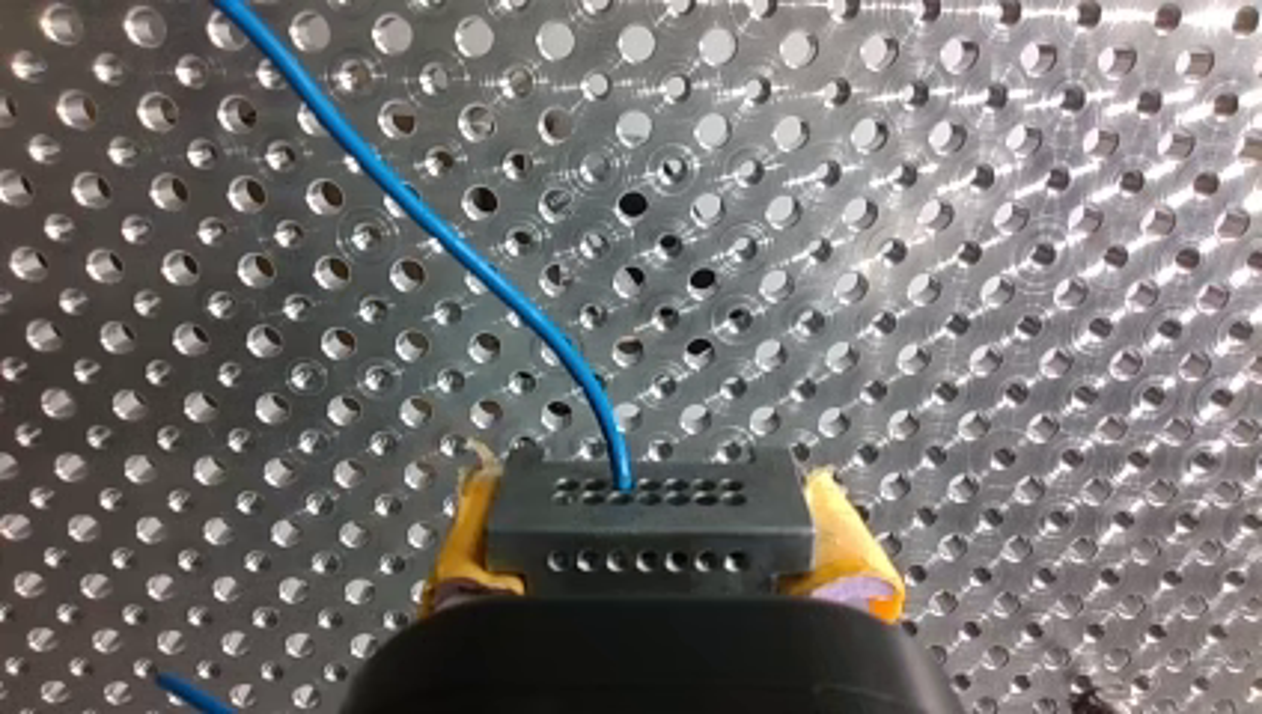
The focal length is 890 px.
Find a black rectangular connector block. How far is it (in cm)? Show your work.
Pixel: (703, 534)
Edges: (489, 522), (811, 522)
Apparent size = 811 - 489 = 322 px
True size ~ 4.0 cm
Depth = focal length * true size / apparent size = 890 * 4.0 / 322 = 11.1 cm
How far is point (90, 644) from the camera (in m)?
0.283
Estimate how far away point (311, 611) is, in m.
0.280
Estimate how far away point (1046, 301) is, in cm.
24.7
